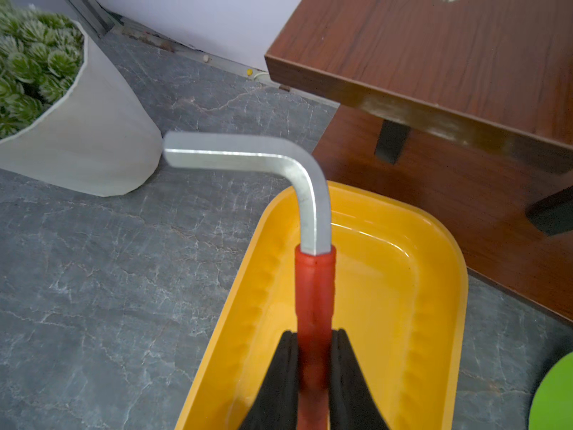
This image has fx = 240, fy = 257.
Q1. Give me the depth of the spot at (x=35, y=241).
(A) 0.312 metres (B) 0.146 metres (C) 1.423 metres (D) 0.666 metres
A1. A

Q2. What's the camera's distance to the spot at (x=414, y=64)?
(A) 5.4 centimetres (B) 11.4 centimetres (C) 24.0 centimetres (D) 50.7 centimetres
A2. B

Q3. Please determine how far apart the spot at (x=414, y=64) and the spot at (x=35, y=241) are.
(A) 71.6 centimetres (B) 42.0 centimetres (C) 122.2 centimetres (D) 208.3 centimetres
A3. B

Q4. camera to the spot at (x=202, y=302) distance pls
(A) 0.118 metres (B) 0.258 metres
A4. B

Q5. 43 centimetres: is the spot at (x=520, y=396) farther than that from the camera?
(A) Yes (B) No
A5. B

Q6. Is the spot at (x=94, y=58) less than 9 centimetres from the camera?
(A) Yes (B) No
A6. B

